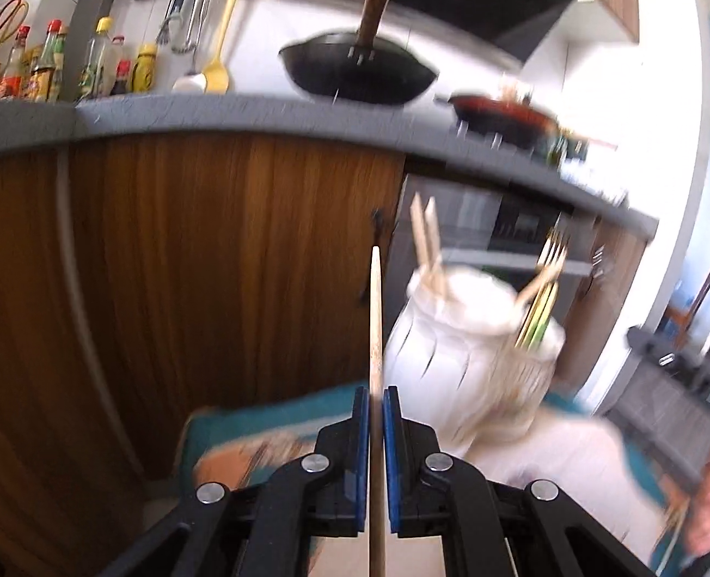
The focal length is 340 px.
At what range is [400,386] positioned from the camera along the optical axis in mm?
228

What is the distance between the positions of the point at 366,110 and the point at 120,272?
0.383 meters

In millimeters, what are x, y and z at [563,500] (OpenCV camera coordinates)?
(47, 47, 54)

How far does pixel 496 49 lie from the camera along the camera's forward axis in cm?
88.4

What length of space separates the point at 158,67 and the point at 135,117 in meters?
0.605

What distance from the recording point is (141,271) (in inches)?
15.15

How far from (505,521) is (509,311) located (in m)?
0.174

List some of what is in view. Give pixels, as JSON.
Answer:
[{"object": "thin wooden chopstick", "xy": [375, 314]}]

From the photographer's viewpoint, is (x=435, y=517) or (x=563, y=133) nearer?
(x=435, y=517)

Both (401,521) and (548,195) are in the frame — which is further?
(548,195)

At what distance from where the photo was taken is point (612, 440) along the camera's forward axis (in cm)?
28.7

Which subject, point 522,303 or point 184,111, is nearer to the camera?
point 522,303

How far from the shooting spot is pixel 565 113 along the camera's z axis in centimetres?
111.4

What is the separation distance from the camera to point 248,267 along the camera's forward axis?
1.455 feet

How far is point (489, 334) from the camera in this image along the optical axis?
0.643 feet

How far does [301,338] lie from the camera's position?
0.523 metres

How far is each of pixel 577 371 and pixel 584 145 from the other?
2.907ft

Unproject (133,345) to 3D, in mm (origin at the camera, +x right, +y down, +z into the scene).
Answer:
(-333, 77, 418)
